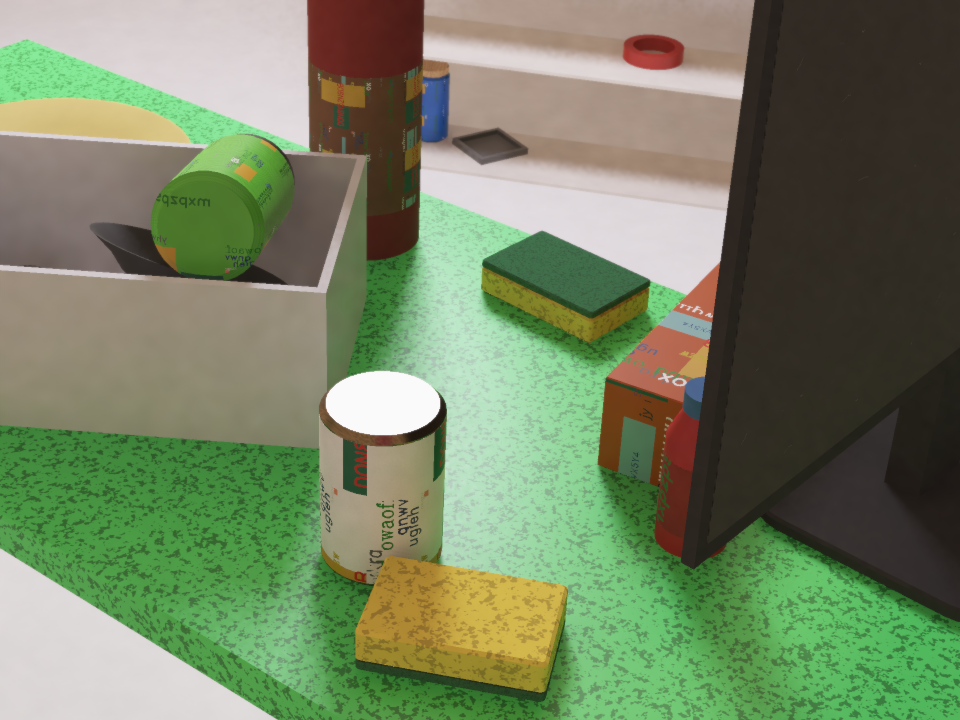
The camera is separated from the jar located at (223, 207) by 42.5 inches.
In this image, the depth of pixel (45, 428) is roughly 44.6 inches.
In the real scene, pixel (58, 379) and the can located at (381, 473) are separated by 10.7 inches, point to point.
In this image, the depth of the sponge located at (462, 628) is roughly 37.0 inches.
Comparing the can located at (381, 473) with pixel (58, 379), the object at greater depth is pixel (58, 379).
